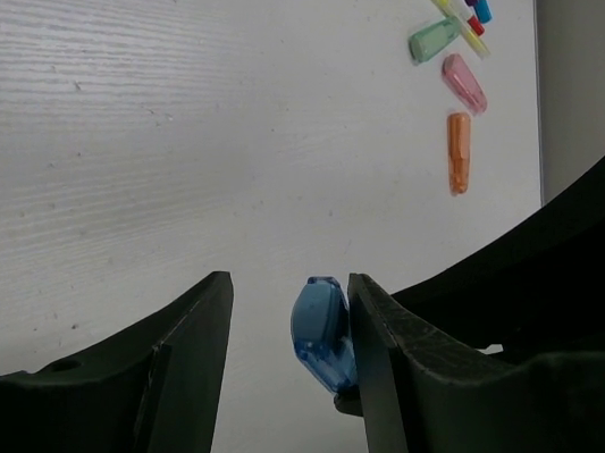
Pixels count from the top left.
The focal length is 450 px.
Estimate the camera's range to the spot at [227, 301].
The camera is 14.2 cm from the spot at [227, 301].

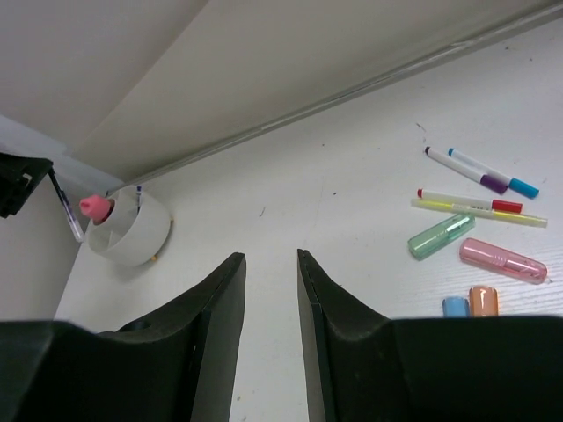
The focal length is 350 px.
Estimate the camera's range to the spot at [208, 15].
The camera is 54.7 cm from the spot at [208, 15].

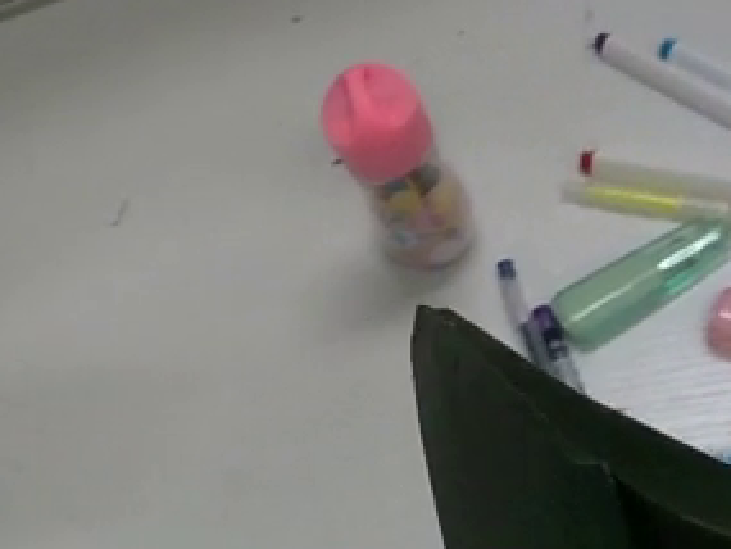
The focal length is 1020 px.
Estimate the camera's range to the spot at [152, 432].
The camera is 52.6 cm from the spot at [152, 432].

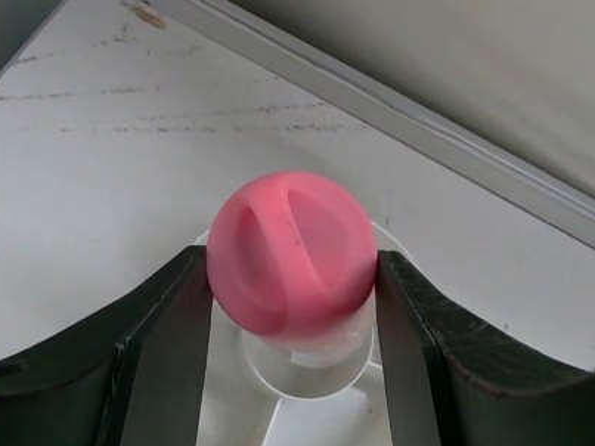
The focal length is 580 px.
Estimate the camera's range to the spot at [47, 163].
The camera is 40.3 cm from the spot at [47, 163].

